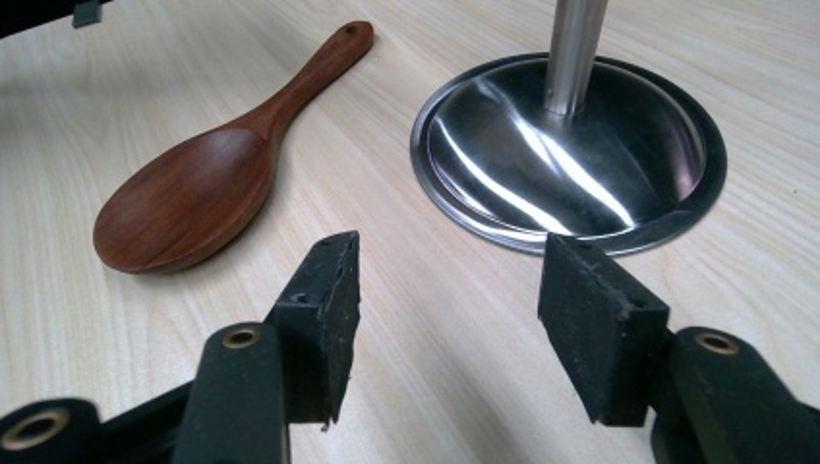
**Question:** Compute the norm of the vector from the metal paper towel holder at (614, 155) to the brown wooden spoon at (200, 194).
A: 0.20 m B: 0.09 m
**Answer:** A

